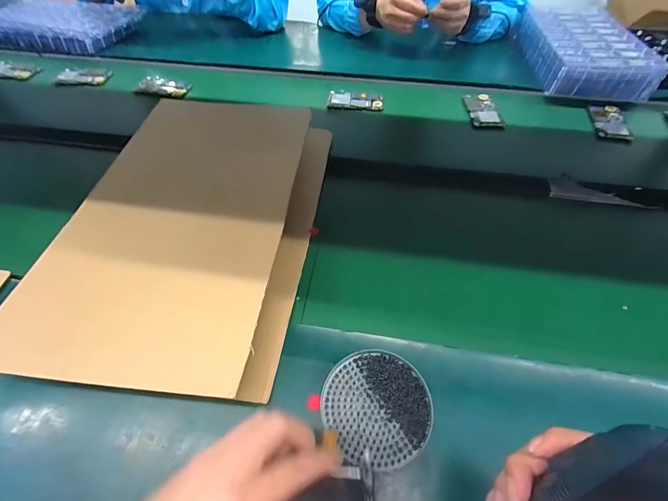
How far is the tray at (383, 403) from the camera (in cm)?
35.3
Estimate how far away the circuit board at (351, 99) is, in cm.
73.9
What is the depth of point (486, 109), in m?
0.71
